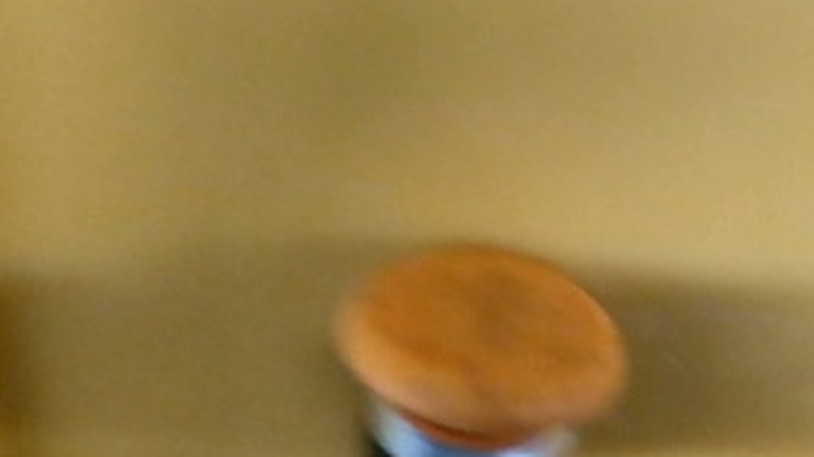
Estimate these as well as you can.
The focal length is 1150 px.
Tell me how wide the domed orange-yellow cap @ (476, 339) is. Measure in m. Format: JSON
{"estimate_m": 0.036}
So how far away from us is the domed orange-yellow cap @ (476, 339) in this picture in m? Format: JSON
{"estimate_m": 0.158}
